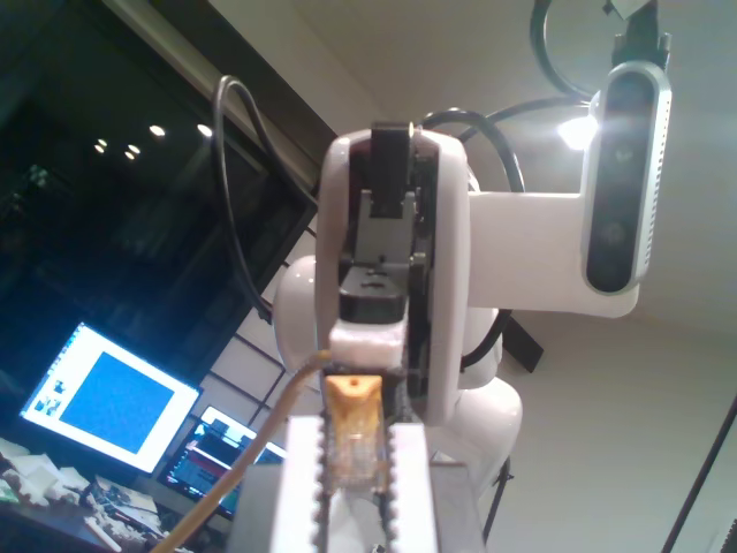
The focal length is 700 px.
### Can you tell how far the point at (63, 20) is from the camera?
about 2.70 m

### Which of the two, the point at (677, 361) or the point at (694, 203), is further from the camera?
the point at (677, 361)

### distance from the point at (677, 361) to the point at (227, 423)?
about 2.03 m

